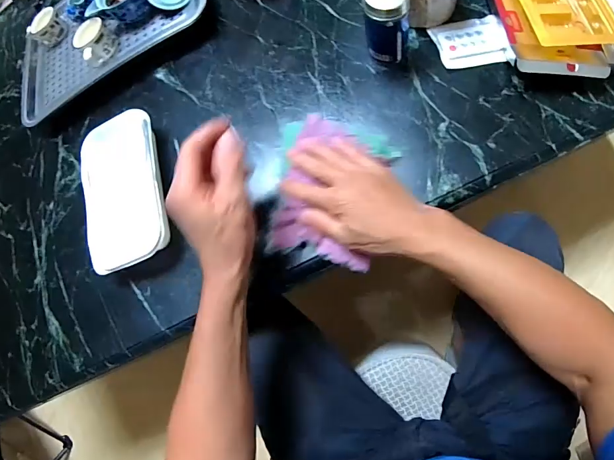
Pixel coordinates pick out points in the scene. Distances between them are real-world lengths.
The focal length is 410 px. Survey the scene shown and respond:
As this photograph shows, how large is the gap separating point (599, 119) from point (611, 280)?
26.47 inches

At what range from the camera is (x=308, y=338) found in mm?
586

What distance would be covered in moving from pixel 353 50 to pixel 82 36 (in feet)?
1.300

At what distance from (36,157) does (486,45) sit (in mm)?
691

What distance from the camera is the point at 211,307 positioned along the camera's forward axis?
35.0cm

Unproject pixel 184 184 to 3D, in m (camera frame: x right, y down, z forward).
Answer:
(-0.105, -0.039, 0.340)

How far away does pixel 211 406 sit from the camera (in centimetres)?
33.5

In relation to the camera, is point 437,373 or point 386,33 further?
point 437,373

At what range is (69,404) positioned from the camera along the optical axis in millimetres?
1002

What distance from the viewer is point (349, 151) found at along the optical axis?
1.438 ft

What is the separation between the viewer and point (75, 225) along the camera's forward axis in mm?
519

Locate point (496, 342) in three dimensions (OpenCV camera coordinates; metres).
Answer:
(0.234, 0.140, 0.458)

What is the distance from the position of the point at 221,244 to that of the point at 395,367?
38.0cm

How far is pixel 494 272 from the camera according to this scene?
331 mm

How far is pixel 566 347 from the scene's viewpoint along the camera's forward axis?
0.287 meters

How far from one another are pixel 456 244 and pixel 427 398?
12.97 inches

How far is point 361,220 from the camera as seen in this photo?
0.385m

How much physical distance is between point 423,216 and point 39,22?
697 millimetres

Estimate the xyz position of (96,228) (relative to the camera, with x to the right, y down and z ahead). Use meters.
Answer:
(-0.260, -0.004, 0.456)
